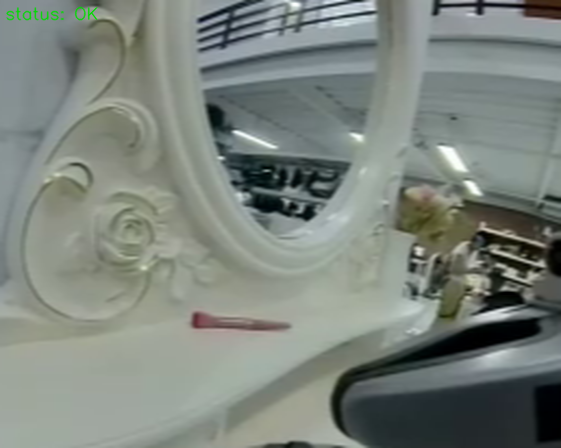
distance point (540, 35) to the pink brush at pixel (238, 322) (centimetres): 293.4
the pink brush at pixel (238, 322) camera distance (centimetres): 33.6
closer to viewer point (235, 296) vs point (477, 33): point (235, 296)
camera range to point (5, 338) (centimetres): 19.2
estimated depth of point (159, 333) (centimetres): 28.5
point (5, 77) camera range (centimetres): 20.0
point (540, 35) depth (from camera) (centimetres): 193.6
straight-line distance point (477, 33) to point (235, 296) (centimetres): 287.8
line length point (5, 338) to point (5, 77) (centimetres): 19.6
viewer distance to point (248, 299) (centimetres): 39.7
